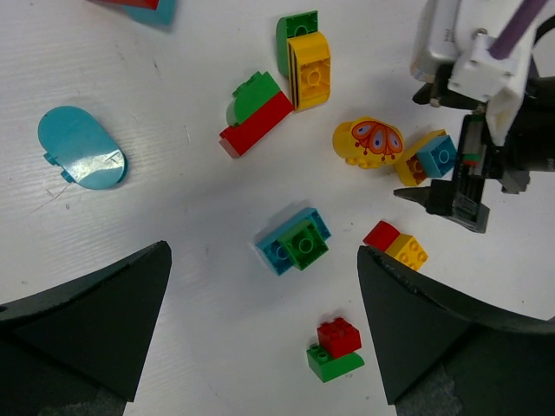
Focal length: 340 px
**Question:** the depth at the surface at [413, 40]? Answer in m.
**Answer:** 0.361

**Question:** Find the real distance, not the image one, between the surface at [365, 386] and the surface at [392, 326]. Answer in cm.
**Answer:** 31.9

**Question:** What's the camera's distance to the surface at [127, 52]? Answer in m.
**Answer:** 0.269

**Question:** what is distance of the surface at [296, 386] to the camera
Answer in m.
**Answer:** 0.345

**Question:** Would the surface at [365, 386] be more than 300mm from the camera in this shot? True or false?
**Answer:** True

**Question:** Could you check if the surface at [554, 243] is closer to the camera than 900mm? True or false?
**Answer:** True

